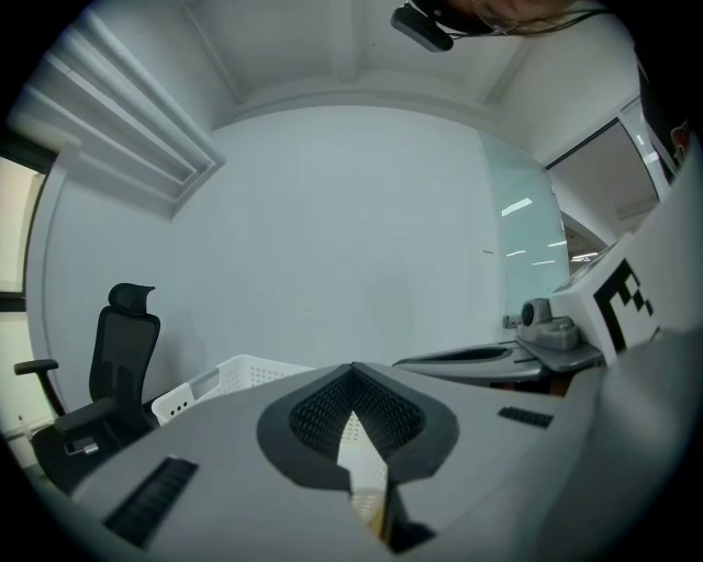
From the lens, the spot at (325, 339) is about 32.8 in away.
The camera sees the spot at (236, 295) at a depth of 33.1 in.
The scene depth at the spot at (484, 205) is 35.2 in.
The spot at (307, 287) has a depth from the camera of 33.4 in.
Relative to the camera, the spot at (221, 259) sits at a depth of 33.5 in.
The distance between the lens and the spot at (375, 231) is 34.3 in.
